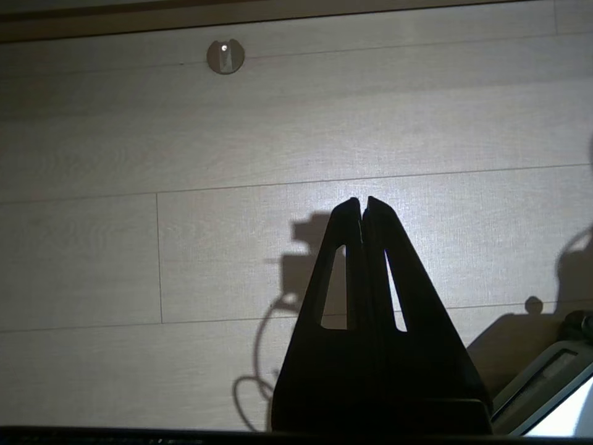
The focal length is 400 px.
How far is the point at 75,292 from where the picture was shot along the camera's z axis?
0.643 metres

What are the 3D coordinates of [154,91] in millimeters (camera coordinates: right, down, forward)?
(-216, -200, 636)

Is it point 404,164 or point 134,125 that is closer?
point 404,164

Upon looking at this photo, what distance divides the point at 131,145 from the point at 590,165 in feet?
2.255

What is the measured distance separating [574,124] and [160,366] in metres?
0.715

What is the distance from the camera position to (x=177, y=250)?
0.625 meters

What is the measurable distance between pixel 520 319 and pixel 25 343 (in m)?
0.752

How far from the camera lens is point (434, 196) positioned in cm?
58.3

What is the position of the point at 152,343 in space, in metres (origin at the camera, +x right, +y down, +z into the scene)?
(-0.216, 0.184, 0.626)

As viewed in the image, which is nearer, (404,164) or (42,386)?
(404,164)

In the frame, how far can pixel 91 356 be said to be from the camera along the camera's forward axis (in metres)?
0.637

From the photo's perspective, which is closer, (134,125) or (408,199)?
(408,199)

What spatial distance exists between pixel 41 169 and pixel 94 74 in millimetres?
169

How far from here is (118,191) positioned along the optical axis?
63.8cm

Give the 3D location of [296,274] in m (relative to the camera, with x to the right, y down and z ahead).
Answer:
(0.001, 0.077, 0.604)

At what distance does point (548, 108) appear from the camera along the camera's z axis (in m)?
0.567

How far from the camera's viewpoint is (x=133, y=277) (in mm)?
632

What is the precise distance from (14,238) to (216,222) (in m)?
0.321

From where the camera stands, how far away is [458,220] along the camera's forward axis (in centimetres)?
57.8

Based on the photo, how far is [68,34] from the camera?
640 millimetres

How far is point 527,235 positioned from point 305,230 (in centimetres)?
32.6
